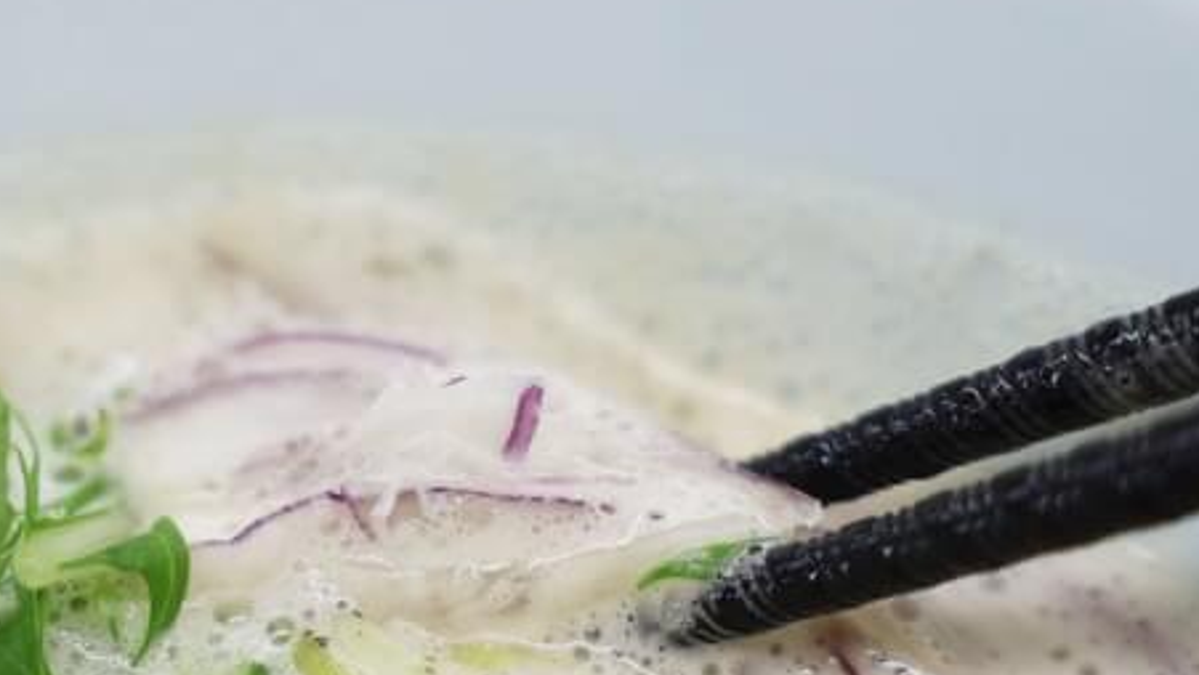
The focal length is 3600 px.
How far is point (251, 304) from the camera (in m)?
0.278
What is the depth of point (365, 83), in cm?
28.2
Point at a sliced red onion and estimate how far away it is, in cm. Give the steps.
Pixel: (237, 386)
Endpoints: (134, 405), (357, 373)
Size in the image = √((357 − 134)² + (405 − 373)²) = 225 px
True size ≈ 1.7 cm
Depth = focal length × true size ÷ size in the image = 3600 × 1.7 ÷ 225 = 27.2 cm
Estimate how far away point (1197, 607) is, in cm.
25.5
